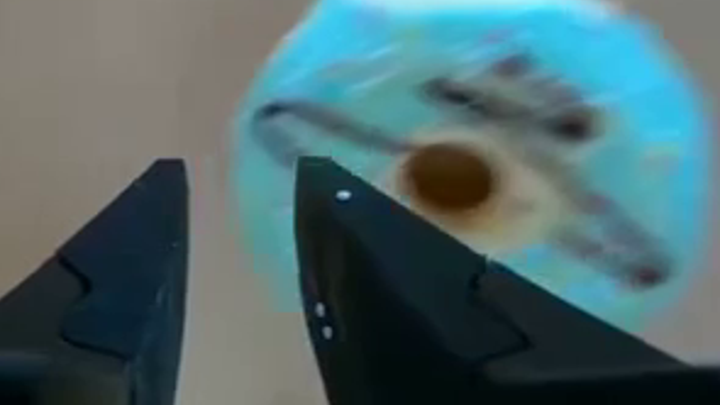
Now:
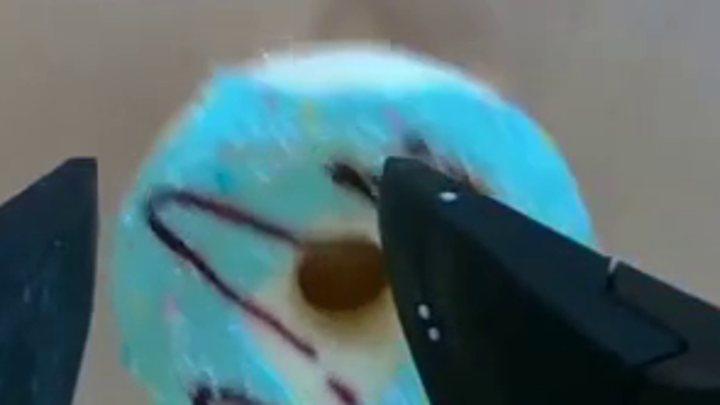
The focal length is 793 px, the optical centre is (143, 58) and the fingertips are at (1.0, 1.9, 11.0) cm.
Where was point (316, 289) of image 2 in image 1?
[430, 184]
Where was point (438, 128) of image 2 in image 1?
[534, 50]
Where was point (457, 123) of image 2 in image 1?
[555, 45]
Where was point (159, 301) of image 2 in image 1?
[271, 198]
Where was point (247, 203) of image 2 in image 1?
[352, 113]
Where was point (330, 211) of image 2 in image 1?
[429, 121]
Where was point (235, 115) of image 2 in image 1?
[339, 36]
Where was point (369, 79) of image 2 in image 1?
[469, 3]
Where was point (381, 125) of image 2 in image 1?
[478, 47]
